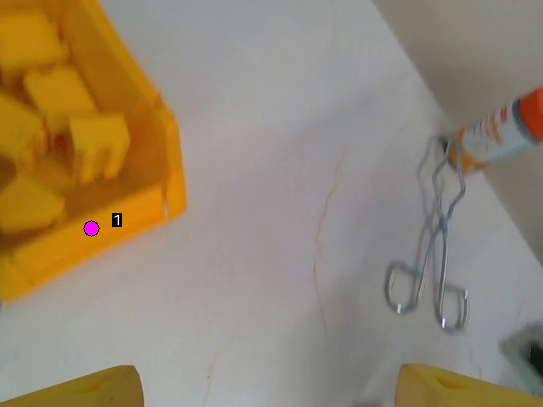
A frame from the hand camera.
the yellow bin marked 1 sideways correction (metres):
left 0.099
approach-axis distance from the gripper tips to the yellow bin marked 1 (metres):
0.134
